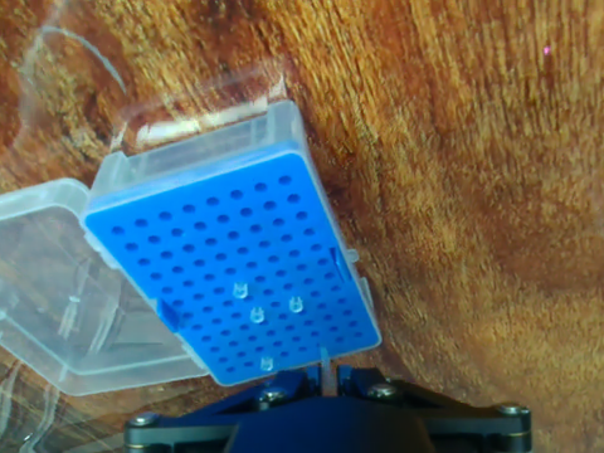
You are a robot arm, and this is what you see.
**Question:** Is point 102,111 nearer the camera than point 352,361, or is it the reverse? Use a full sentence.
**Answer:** Measured from the camera, the closer of point 102,111 and point 352,361 is point 102,111.

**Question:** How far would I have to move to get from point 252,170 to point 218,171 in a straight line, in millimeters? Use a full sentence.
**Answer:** In the real scene, point 252,170 and point 218,171 are separated by 11 millimetres, point to point.

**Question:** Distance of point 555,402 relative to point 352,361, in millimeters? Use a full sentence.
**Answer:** The segment joining point 352,361 and point 555,402 has a length of 159 millimetres.

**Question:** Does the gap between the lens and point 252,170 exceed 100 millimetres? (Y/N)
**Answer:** Y

